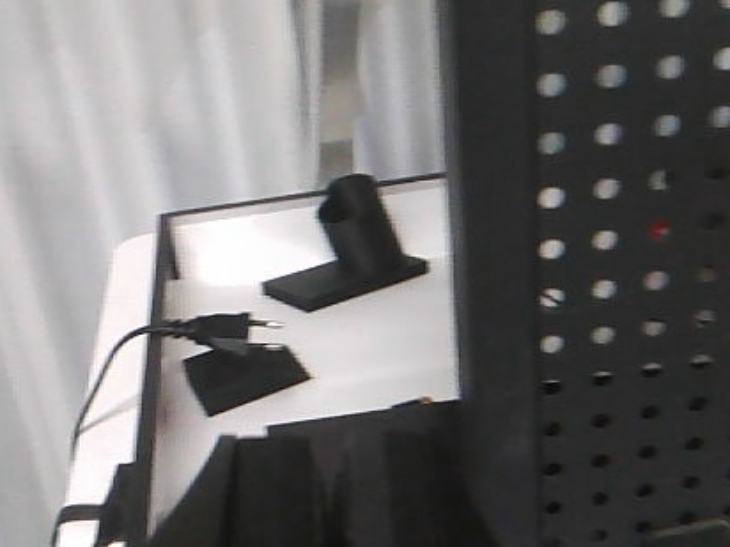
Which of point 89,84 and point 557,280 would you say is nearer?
point 557,280

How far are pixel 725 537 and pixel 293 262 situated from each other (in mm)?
458

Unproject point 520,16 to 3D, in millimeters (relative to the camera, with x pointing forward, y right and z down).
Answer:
(225, 39, -66)

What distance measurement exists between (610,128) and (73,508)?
38.1cm

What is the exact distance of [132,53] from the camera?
0.936 m

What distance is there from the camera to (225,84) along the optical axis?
971 millimetres

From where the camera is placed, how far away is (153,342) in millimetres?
513

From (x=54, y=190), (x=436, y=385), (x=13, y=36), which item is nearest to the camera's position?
(x=436, y=385)

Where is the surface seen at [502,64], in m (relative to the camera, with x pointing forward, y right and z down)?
(0.229, 0.036, -0.055)

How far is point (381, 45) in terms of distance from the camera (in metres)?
0.996

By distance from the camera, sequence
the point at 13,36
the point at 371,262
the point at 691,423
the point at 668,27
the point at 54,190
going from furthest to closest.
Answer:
1. the point at 54,190
2. the point at 13,36
3. the point at 371,262
4. the point at 691,423
5. the point at 668,27

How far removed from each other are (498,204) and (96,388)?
0.379m

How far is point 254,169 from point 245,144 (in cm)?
3.2

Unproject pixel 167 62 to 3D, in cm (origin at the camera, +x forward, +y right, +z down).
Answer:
(94.8, -21.6, -23.1)

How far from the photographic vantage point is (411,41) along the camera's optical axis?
1001 mm

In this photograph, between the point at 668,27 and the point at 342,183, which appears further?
the point at 342,183

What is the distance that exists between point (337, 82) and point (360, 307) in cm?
21.4

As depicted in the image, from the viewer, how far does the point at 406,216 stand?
0.745m

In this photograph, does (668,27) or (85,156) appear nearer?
(668,27)

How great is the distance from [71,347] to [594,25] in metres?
0.939

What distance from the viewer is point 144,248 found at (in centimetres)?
90.5

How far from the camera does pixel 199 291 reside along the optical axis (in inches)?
27.77

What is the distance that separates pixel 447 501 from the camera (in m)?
0.093
